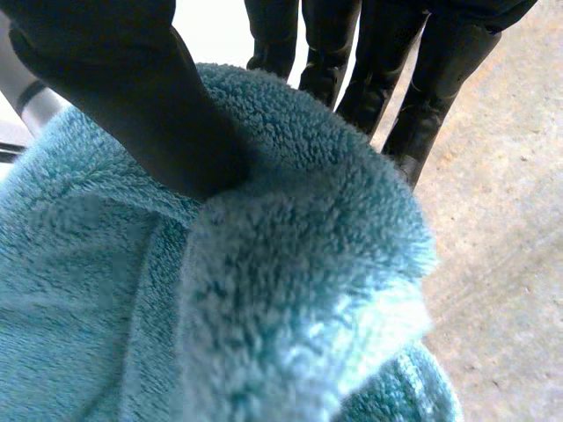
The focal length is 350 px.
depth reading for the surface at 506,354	59.3 centimeters
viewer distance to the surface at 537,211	62.8 centimeters
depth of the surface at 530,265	61.1 centimeters
